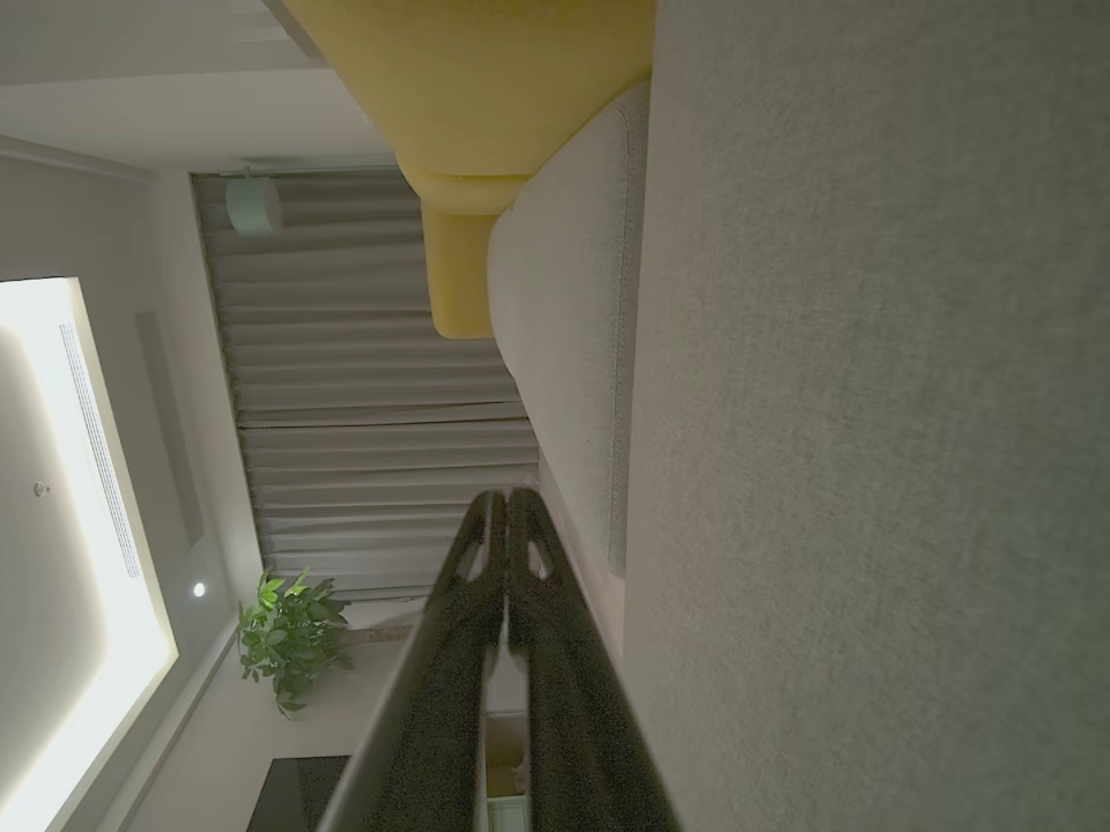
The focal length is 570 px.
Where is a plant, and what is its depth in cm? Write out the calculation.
Pixel: (293, 625)
Opposite edges: (288, 589), (300, 708)
Apparent size = √((300 - 288)² + (708 - 589)²) = 120 px
Real size ≈ 71.3 cm
Distance from the camera = focal length × real size / apparent size = 570 × 71.3 / 120 = 338.7 cm
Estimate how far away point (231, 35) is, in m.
1.478
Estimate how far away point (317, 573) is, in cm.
424.1
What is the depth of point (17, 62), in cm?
147.6
